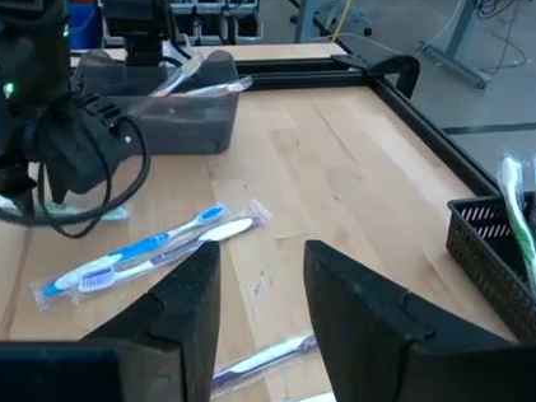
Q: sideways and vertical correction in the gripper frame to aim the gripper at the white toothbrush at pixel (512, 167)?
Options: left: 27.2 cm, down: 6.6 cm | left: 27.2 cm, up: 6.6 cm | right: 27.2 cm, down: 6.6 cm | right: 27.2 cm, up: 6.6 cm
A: right: 27.2 cm, down: 6.6 cm
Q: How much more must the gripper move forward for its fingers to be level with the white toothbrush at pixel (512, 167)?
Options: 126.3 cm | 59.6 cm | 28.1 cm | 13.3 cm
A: 28.1 cm
